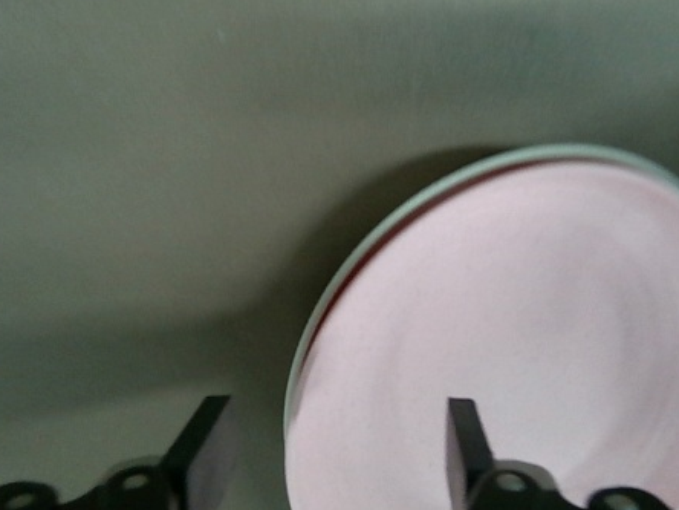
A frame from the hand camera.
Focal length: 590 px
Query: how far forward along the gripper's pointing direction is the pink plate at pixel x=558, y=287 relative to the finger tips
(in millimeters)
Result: 74 mm
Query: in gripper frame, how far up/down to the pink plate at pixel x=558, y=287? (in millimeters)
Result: Up 31 mm
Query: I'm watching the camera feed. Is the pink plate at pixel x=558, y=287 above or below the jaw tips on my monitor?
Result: Above
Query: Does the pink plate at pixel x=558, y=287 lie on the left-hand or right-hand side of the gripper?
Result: Right
